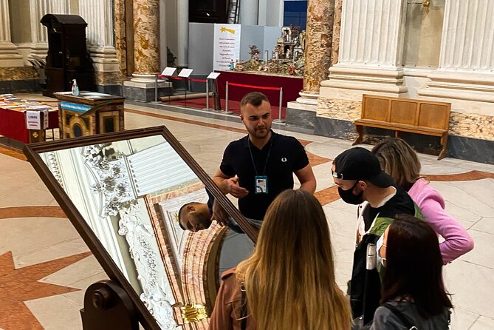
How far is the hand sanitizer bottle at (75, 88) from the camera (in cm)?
905.1
